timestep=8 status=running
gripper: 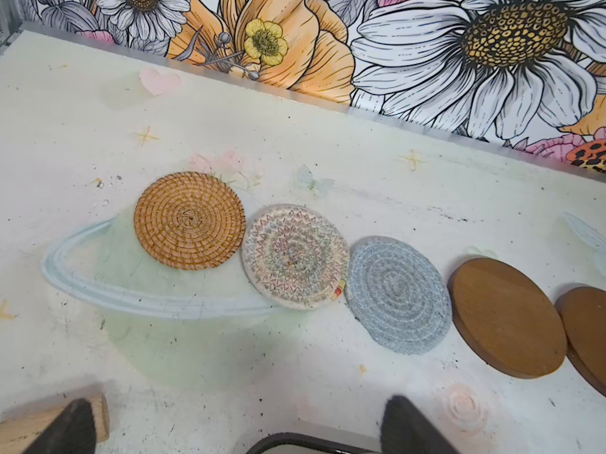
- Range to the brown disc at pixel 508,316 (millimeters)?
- Roughly 411mm.
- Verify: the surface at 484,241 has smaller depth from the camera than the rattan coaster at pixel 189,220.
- No
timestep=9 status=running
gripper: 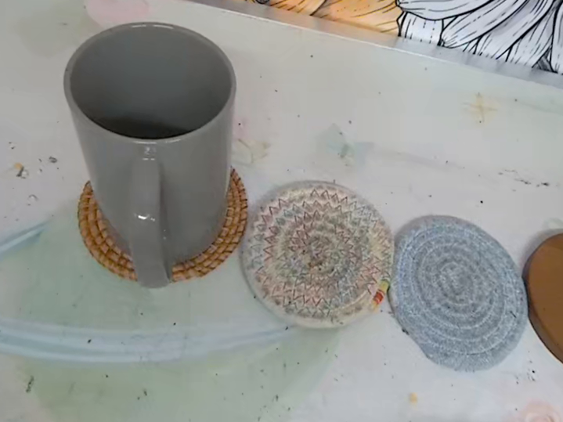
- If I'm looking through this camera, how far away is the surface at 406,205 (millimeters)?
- 403mm or so.
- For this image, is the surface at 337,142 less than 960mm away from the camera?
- Yes
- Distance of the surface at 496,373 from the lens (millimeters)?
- The surface at 496,373 sits about 339mm away.
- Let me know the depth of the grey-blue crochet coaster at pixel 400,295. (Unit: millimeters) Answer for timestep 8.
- Around 391mm.
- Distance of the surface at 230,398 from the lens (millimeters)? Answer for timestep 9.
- 318mm.
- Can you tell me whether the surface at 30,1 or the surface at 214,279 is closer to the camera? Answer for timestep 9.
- It looks like the surface at 214,279 is nearer.
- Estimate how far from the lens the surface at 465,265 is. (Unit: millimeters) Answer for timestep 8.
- Estimated at 430mm.
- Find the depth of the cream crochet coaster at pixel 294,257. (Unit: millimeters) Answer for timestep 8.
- The camera is 377mm from the cream crochet coaster at pixel 294,257.
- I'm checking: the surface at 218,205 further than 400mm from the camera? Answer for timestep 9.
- No
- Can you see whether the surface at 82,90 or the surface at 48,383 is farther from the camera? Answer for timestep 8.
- The surface at 82,90, by depth.
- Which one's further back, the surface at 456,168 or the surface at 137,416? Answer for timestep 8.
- the surface at 456,168
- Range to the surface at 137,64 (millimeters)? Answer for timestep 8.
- Roughly 467mm from the viewpoint.
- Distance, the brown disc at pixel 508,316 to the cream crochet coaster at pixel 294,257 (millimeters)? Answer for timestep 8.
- 209mm
